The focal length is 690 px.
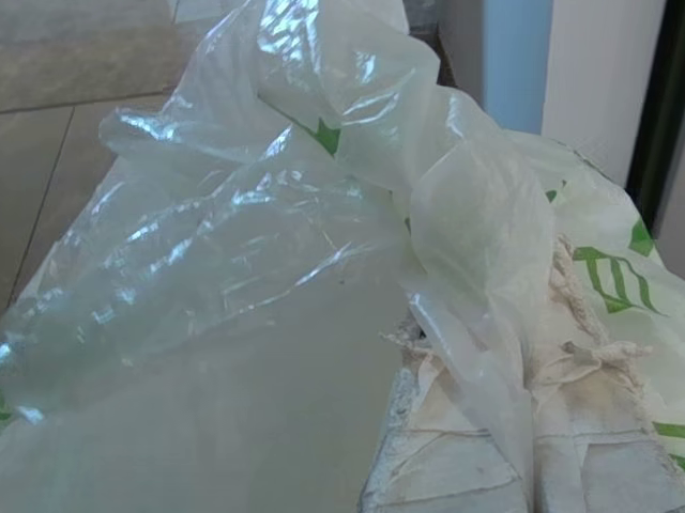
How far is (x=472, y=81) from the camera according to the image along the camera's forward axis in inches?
38.13

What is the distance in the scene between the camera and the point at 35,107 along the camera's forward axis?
1375 millimetres

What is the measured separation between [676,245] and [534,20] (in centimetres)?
27.5

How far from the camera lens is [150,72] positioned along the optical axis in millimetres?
1408

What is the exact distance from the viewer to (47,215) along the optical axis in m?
1.16

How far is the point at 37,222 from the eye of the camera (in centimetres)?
115.5

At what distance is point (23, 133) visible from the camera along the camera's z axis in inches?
52.03

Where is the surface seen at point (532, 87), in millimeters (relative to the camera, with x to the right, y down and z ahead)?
(178, -159, 638)

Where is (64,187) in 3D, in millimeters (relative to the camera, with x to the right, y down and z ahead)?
(-448, -111, 1204)

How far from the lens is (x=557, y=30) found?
55.2 centimetres

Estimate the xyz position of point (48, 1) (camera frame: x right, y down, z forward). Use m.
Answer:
(-0.644, -0.564, 1.654)

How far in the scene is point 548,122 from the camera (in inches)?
24.37

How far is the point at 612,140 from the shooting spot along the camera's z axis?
635 millimetres
